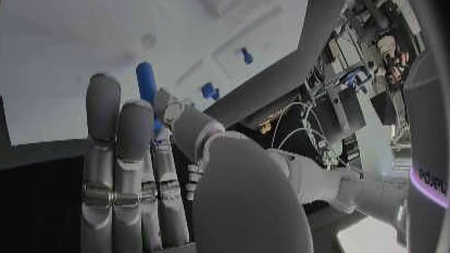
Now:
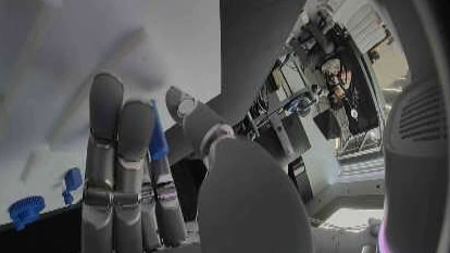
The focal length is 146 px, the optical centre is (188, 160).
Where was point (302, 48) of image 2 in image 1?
[358, 20]
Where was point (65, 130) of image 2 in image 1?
[227, 50]
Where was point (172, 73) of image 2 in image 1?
[280, 32]
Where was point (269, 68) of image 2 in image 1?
[327, 37]
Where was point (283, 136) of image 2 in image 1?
[339, 109]
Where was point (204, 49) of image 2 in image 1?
[296, 21]
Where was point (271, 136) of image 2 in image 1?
[327, 107]
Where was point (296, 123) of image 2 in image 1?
[352, 98]
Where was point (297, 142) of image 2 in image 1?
[352, 118]
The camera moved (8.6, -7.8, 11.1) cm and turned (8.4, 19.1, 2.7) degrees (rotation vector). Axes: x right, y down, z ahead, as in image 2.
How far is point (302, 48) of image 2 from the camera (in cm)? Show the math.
Same point in image 1: (358, 20)
Lens distortion: too large to triangulate
Estimated depth ≈ 155.5 cm
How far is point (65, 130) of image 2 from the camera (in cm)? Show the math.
Same point in image 1: (227, 50)
Lens distortion: too large to triangulate
Estimated depth ≈ 9.4 cm
